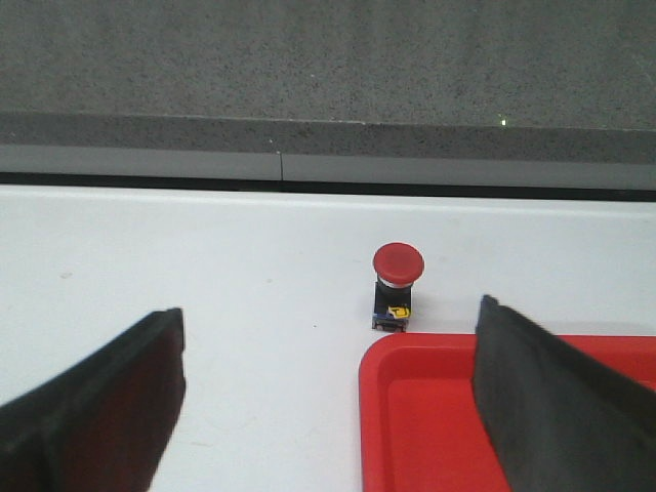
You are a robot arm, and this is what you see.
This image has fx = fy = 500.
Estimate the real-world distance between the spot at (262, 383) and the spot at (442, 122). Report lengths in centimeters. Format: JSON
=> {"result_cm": 27.7}
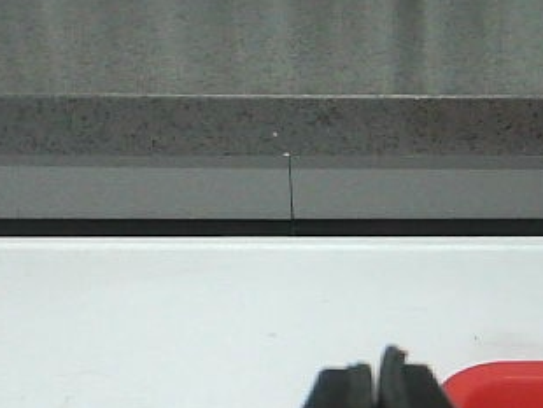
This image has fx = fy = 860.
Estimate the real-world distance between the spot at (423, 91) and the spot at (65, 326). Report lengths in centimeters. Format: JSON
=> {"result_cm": 24.8}
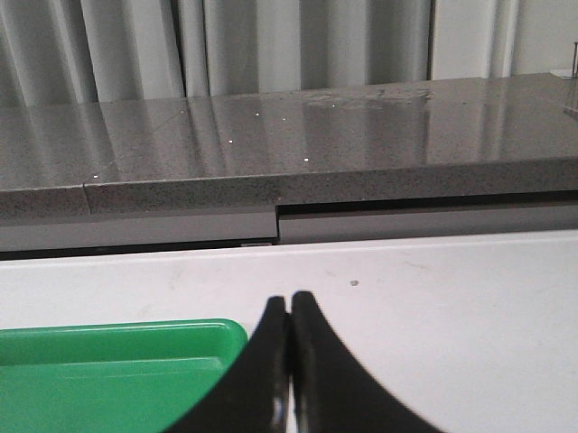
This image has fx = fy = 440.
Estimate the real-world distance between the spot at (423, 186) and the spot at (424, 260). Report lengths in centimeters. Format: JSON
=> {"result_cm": 8.6}
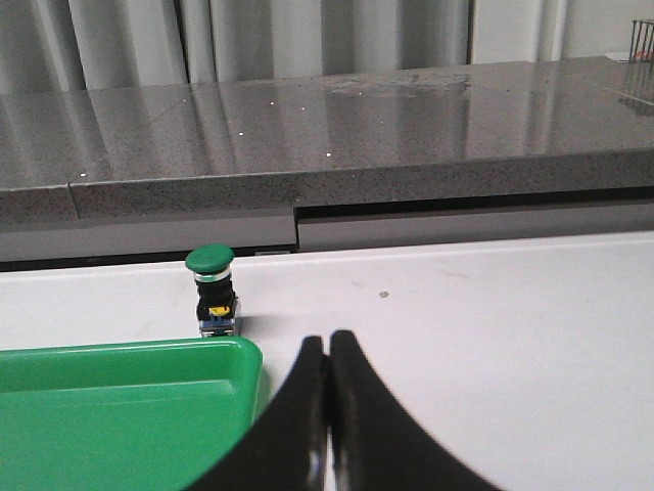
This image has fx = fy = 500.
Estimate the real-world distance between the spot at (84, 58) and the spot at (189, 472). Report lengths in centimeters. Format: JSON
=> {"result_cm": 98.5}
